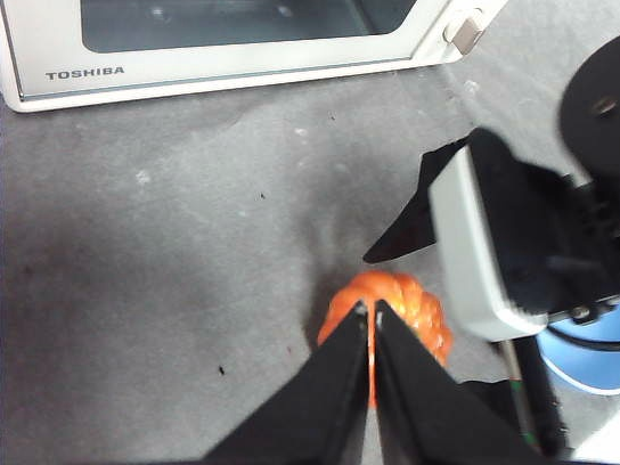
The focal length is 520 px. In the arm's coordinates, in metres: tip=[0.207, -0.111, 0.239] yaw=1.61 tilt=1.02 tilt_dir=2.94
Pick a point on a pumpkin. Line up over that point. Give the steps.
Pumpkin: pixel (405, 304)
Going straight down, the gripper lands at: (236, 458)
Error right in the image ≈ 0.081 m
Error up in the image ≈ 0.080 m
Image right, in the arm's axes = (cos(yaw), sin(yaw)) = (cos(1.61), sin(1.61)) = (-0.039, 0.999)
Image up, in the arm's axes = (-sin(yaw), cos(yaw)) = (-0.999, -0.039)
Move = error right · image right + error up · image up = 0.081 · (-0.039, 0.999) + 0.080 · (-0.999, -0.039) = (-0.083, 0.078) m
New position = tip + move = (0.207, -0.111) + (-0.083, 0.078) = (0.124, -0.033) m
Length of the move = √((-0.083)² + 0.078²) = 0.114 m
Lined up before moving (within 0.02 m)? 0.114 ≥ 0.02, so no
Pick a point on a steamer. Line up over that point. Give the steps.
Steamer: pixel (227, 63)
Going straight down, the gripper lands at: (236, 458)
Error right in the image ≈ -0.051 m
Error up in the image ≈ 0.231 m
Image right, in the arm's axes = (cos(yaw), sin(yaw)) = (cos(1.61), sin(1.61)) = (-0.039, 0.999)
Image up, in the arm's axes = (-sin(yaw), cos(yaw)) = (-0.999, -0.039)
Move = error right · image right + error up · image up = -0.051 · (-0.039, 0.999) + 0.231 · (-0.999, -0.039) = (-0.229, -0.060) m
New position = tip + move = (0.207, -0.111) + (-0.229, -0.060) = (-0.022, -0.171) m
Length of the move = √((-0.229)² + (-0.060)²) = 0.237 m
Lined up before moving (within 0.02 m)? 0.237 ≥ 0.02, so no
